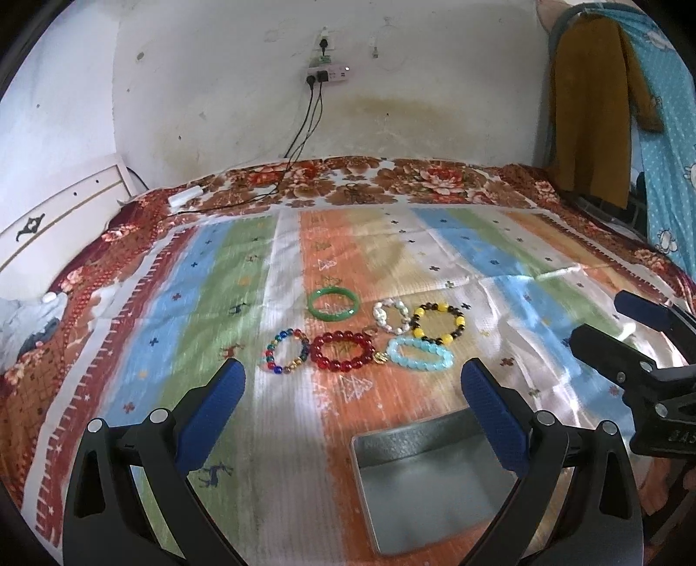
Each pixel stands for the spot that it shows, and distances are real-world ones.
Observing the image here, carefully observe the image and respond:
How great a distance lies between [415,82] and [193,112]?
93.0 centimetres

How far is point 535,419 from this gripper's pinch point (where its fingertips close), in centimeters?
9.0

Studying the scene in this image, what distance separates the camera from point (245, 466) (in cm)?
18.4

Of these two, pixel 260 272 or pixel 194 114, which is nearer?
pixel 260 272

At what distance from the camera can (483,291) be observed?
16.06 inches

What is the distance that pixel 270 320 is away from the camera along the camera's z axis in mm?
360

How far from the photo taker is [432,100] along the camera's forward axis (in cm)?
90.8

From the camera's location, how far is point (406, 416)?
242 millimetres

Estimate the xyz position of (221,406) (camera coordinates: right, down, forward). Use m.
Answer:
(-0.049, 0.044, 0.084)

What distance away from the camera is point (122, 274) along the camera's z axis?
455 mm

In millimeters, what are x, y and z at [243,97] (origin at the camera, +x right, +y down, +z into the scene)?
(-429, -749, 793)

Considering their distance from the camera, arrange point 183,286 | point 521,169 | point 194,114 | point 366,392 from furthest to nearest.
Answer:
point 521,169
point 194,114
point 183,286
point 366,392

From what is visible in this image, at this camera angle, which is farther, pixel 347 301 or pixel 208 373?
pixel 347 301

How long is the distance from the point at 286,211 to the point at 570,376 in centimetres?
74.1

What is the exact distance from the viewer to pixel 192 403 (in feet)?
0.236

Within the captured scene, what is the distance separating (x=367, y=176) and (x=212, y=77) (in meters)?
0.783

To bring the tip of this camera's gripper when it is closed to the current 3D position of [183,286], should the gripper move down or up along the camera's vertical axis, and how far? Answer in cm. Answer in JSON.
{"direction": "up", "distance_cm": 3.7}

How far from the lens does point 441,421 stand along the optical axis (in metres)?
0.175

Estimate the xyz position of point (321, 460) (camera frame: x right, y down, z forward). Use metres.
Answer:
(-0.028, 0.153, 0.201)

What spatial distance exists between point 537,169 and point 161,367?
5.067 ft

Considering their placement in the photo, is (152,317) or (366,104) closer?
(152,317)

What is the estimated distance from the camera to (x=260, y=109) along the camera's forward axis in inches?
32.94

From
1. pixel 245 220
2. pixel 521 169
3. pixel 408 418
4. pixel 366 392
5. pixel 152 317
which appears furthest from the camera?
pixel 521 169

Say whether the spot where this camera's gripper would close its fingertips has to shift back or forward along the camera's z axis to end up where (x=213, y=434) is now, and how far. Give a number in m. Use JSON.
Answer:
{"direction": "back", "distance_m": 0.056}

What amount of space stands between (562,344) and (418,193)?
716 millimetres

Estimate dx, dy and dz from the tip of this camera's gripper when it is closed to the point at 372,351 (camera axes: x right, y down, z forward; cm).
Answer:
(2.3, 4.2, 18.4)

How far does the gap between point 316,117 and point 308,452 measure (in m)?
1.076
